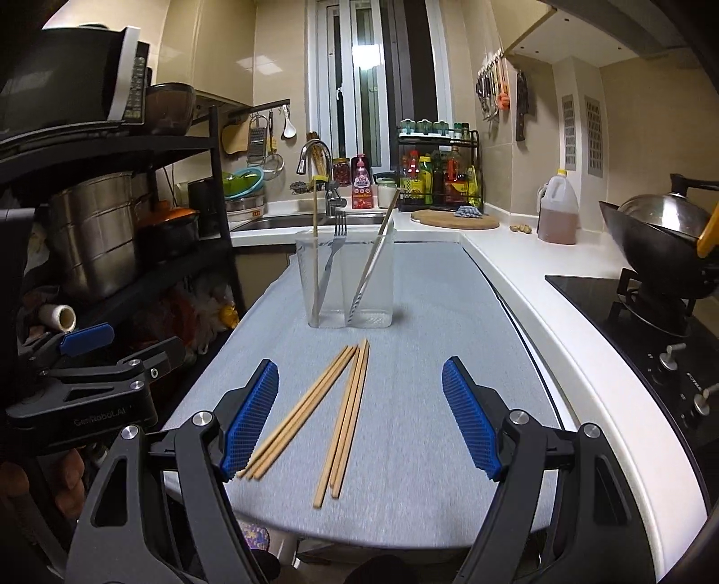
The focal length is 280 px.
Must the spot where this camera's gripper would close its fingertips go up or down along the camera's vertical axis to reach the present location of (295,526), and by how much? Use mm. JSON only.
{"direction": "down", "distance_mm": 156}

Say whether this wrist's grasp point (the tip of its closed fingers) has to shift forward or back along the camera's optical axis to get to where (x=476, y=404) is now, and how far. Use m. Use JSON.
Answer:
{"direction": "back", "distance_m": 0.046}

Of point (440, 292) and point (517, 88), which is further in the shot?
point (517, 88)

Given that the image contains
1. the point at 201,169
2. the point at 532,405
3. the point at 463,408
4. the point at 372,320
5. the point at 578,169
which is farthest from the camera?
the point at 201,169

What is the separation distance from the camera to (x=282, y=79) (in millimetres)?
1128

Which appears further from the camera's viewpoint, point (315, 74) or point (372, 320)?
point (315, 74)

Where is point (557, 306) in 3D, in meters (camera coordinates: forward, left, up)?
(0.366, -0.322, -0.019)

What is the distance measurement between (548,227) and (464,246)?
1.040 feet

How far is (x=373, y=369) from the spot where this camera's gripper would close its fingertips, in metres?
0.24

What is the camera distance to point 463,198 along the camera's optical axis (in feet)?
3.80

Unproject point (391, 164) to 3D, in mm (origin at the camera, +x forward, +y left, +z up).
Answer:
(1368, -172, 699)

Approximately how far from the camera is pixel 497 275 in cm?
51.0

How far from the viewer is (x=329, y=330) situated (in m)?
0.45

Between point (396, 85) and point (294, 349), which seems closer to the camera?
point (294, 349)

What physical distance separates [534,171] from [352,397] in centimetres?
99.2

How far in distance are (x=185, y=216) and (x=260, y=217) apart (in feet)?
2.22

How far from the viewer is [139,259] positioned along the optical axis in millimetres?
576

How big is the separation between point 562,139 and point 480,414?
1.13m

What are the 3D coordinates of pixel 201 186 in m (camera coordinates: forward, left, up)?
(0.927, 0.643, 0.438)

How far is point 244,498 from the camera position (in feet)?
0.60

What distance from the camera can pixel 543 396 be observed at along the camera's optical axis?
0.27 m

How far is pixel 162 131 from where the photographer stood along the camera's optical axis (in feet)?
1.83

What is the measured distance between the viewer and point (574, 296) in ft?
1.24

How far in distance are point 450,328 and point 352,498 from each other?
307 millimetres

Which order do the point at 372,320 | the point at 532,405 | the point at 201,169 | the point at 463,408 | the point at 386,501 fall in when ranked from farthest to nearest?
the point at 201,169 > the point at 372,320 > the point at 532,405 > the point at 386,501 > the point at 463,408

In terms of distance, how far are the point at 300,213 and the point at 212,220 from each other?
0.51 metres

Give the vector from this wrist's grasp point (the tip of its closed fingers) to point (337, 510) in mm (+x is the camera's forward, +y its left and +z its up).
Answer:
(52, 19, -148)
